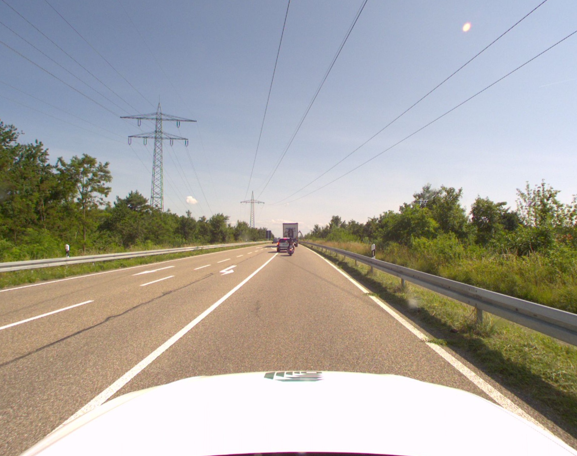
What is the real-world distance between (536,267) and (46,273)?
1667cm

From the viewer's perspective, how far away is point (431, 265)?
16.4m

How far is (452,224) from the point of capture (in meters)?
22.5

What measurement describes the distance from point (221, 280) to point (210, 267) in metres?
5.75

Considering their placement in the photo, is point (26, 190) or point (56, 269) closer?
point (56, 269)

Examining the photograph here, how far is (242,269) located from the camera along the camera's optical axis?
1691cm

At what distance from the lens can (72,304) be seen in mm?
8404

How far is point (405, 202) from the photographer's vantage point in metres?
33.9

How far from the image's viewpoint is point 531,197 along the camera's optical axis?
21647 millimetres

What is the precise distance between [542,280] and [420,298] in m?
3.86

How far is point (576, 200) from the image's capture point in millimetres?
20968

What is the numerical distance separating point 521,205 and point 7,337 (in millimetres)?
25703

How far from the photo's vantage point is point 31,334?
5.70 m

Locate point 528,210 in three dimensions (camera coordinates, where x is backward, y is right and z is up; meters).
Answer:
(-21.66, 14.65, 1.00)

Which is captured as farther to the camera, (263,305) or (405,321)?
(263,305)

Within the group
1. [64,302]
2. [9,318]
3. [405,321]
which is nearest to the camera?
[405,321]

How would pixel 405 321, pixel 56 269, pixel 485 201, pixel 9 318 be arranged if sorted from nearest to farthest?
pixel 405 321
pixel 9 318
pixel 56 269
pixel 485 201

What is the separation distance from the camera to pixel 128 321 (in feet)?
21.5

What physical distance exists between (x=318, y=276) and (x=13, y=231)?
87.9ft

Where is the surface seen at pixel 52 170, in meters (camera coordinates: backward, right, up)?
(-32.07, -21.18, 5.06)

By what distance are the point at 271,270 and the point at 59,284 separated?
8371mm

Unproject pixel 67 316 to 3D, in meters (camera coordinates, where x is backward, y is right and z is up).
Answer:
(-6.99, -4.38, -1.74)

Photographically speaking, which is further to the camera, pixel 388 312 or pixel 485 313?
pixel 388 312
